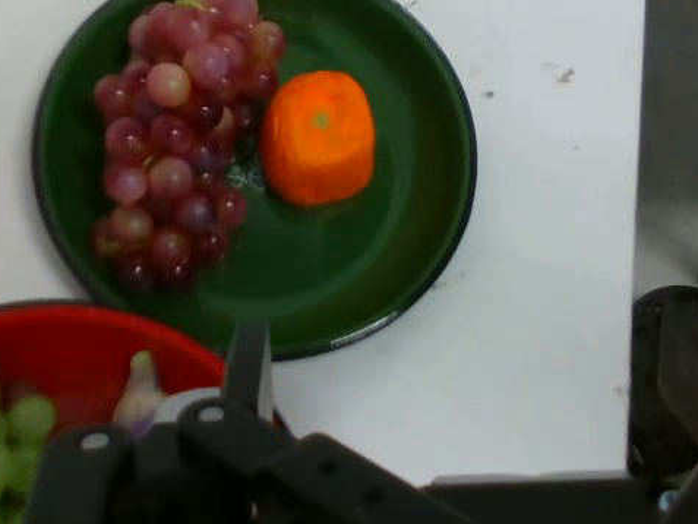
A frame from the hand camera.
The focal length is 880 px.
1. What is the distance between the camera and the red plate near (69,343)?
41 cm.
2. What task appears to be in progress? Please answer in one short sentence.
The gripper appears to be handling or sorting produce items between dishes.
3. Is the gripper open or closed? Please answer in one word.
Open
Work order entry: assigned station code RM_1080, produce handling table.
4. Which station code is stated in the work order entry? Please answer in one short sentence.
The assigned station code is RM_1080.
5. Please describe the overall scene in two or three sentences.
A white tabletop holds two round dishes containing produce items, one green and one red. The green dish contains a bunch of red grapes and a bright orange item, while the red dish contains green grapes and a pale item with a greenish tip. Dark parts of a gripper are visible along the lower part of the view.
6. What's the z-distance of the red grapes near (173,125) from the camera?
40 cm.
